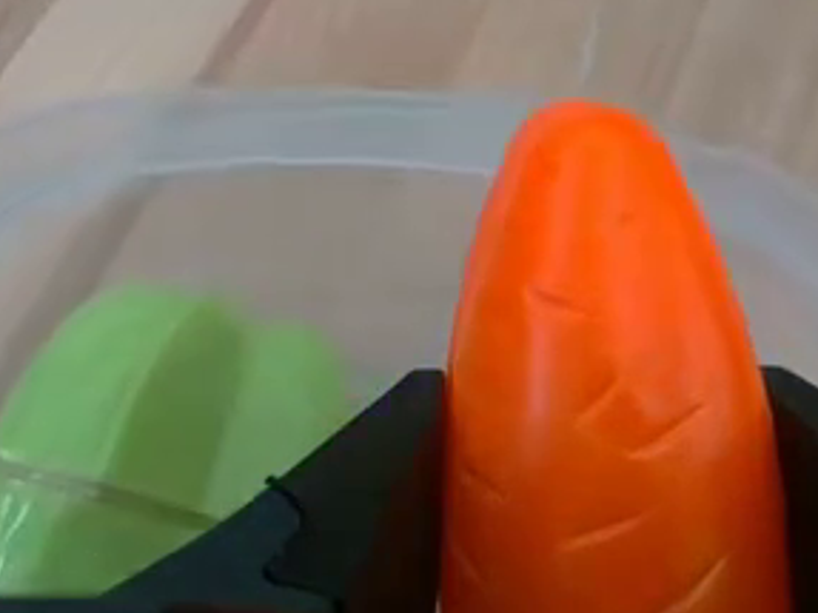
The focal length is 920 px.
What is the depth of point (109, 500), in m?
0.120
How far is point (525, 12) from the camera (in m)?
0.212
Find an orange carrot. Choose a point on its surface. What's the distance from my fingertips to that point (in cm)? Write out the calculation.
Where the fingertips would meet: pixel (598, 406), depth: about 10.9 cm
Orange carrot: pixel (608, 417), depth: about 8.4 cm
Forward = object depth - fingertip depth = 8.4 - 10.9 = -2.5 cm
Right of the fingertips: about -0.1 cm
Down from the fingertips: about -0.3 cm
Total distance = sqrt(forward^2 + right^2 + down^2) = sqrt((-2.5)^2 + (-0.1)^2 + (-0.3)^2) = 2.5 cm
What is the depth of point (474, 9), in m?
0.212
